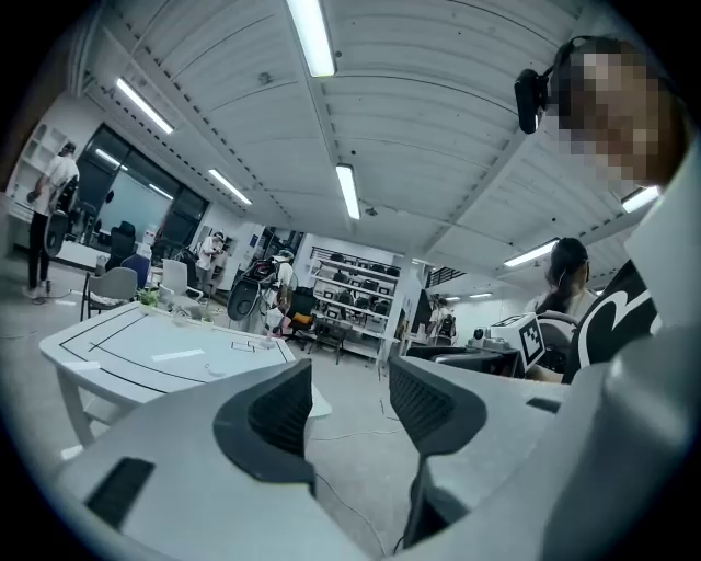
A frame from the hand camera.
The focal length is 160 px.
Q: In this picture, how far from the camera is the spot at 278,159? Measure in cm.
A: 228cm.
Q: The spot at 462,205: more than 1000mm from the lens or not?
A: Yes.
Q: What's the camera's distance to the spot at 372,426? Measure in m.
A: 1.32m.
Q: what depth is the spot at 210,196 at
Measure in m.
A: 3.55m.
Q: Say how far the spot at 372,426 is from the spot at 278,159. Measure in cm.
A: 388cm.
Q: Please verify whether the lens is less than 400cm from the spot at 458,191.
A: Yes.
